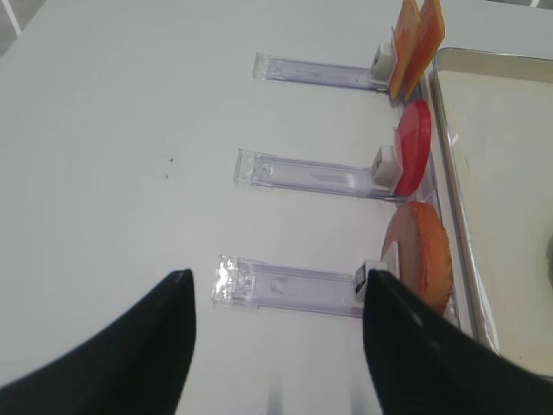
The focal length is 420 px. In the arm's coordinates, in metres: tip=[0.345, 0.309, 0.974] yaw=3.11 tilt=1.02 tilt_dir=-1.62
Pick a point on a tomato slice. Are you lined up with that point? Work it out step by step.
Tomato slice: pixel (413, 146)
Going straight down, the gripper lands at: (267, 414)
Gap right in the picture ≈ 0.115 m
Gap up in the picture ≈ 0.182 m
Picture right, in the arm's axes = (cos(yaw), sin(yaw)) = (cos(3.11), sin(3.11)) = (-1.000, 0.032)
Picture up, in the arm's axes = (-sin(yaw), cos(yaw)) = (-0.032, -1.000)
Move = gap right × picture right + gap up × picture up = 0.115 × (-1.000, 0.032) + 0.182 × (-0.032, -1.000) = (-0.121, -0.178) m
New position = tip + move = (0.345, 0.309) + (-0.121, -0.178) = (0.224, 0.131) m
Length of the move = √((-0.121)² + (-0.178)²) = 0.215 m
Lined up (within 0.02 m)? 0.215 ≥ 0.02, so no
